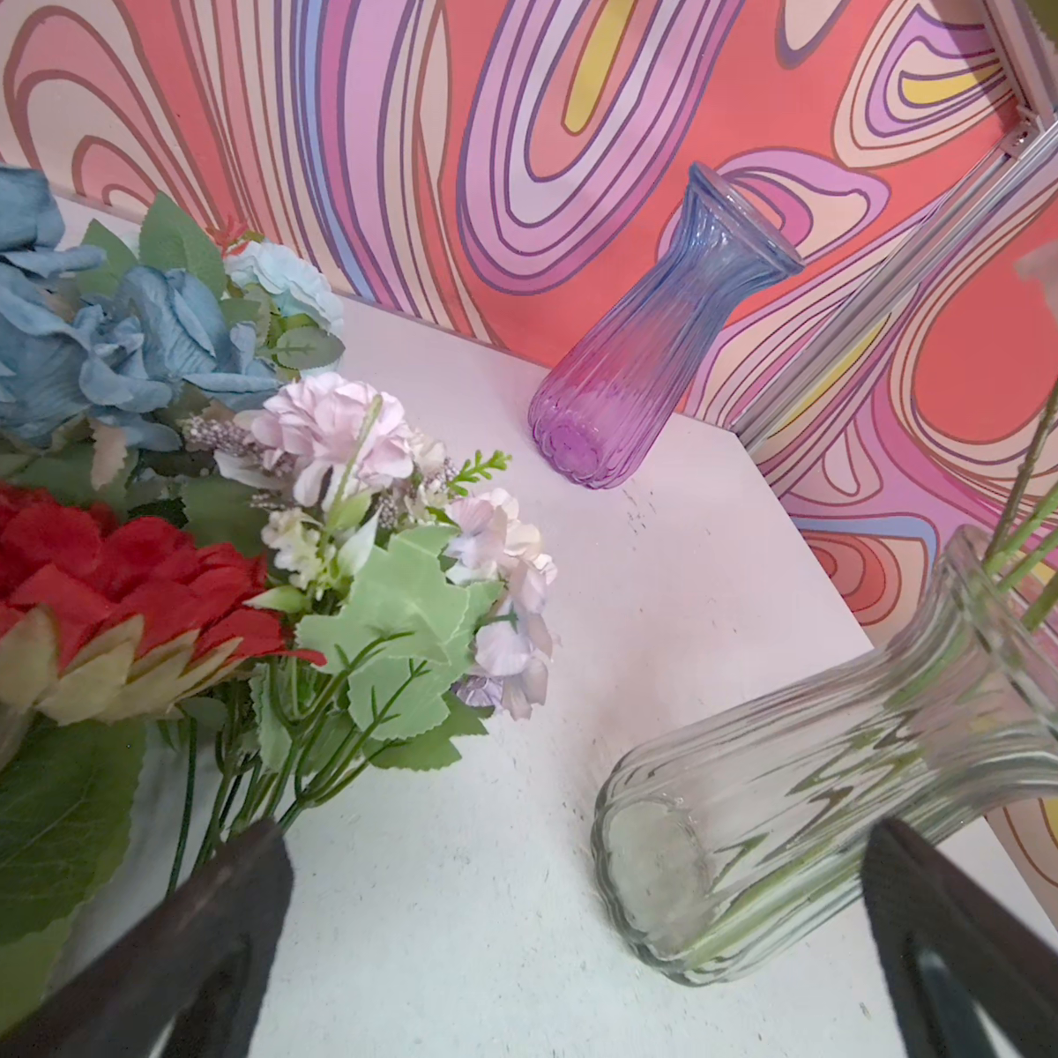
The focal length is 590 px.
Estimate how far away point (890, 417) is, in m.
0.726
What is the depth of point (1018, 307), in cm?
63.5
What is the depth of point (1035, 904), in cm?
51.7
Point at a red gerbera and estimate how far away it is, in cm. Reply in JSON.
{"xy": [50, 607], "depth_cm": 11.2}
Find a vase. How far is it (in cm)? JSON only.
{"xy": [602, 406], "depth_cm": 45.4}
